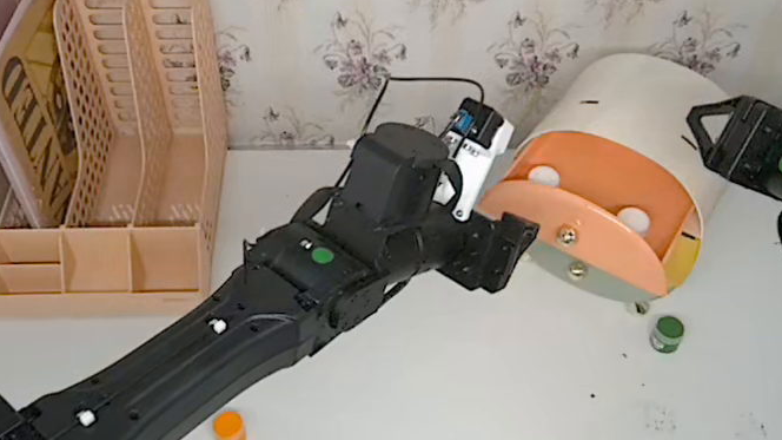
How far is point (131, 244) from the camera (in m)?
1.013
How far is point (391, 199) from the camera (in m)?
0.604
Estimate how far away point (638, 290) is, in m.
0.868
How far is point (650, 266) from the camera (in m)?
0.837
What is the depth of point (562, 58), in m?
1.172
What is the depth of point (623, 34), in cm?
114.7
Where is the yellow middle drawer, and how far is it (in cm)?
(686, 254), 91.7 cm
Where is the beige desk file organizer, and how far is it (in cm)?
(112, 129), 121.7 cm
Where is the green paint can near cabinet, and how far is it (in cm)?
(664, 339), 100.1 cm
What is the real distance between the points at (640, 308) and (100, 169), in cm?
72.7
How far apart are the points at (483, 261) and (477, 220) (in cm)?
3.4
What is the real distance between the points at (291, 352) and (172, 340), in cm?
8.0
